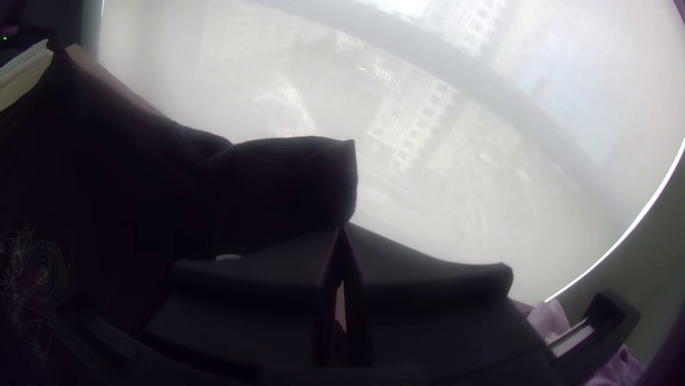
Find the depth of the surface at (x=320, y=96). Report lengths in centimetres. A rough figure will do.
42 cm
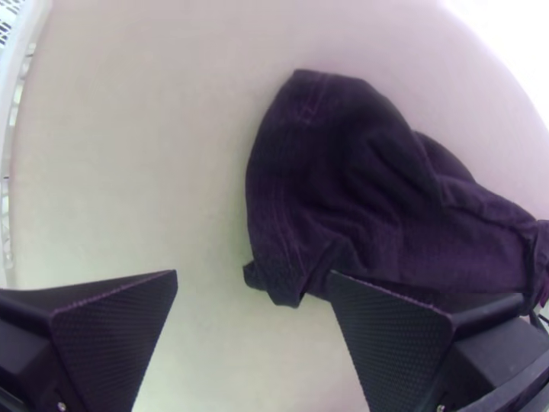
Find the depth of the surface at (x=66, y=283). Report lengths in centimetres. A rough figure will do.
16 cm
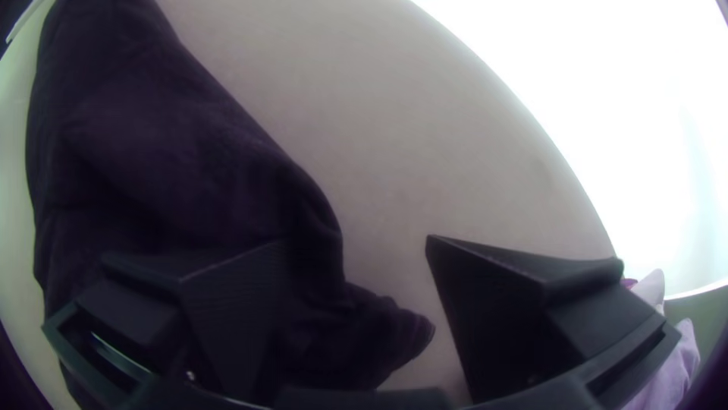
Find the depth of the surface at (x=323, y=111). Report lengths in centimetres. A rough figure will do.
14 cm
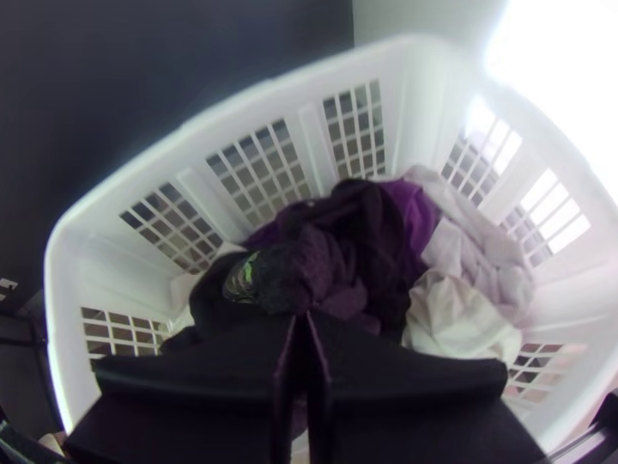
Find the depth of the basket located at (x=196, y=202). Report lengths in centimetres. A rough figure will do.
35 cm
